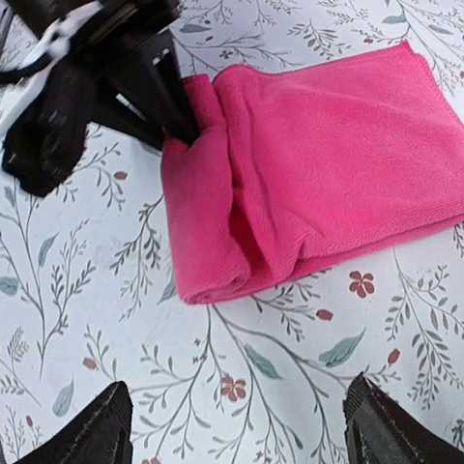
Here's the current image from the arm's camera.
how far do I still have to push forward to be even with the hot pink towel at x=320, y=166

5.3 in.

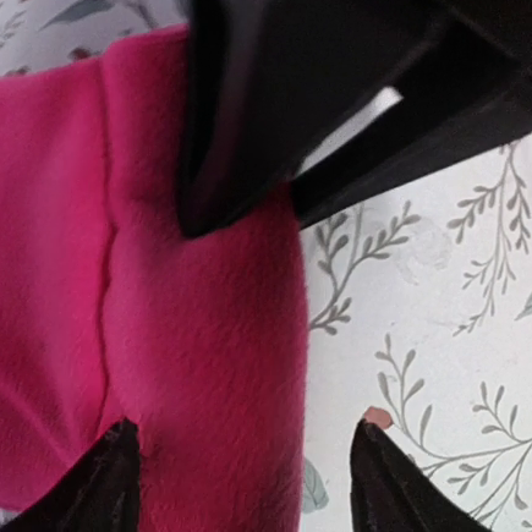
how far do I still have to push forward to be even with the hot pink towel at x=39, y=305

1.3 in.

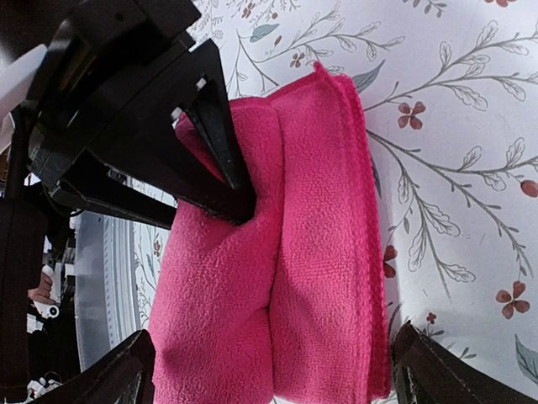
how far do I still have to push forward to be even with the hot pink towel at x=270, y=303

1.2 in.

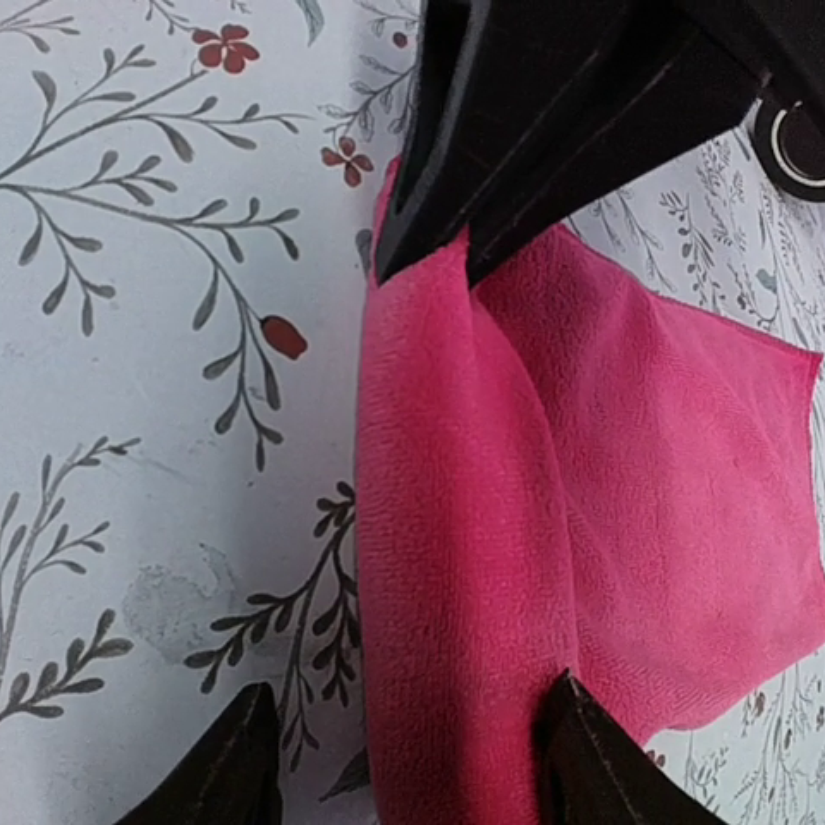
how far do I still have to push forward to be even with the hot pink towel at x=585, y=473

2.5 in.

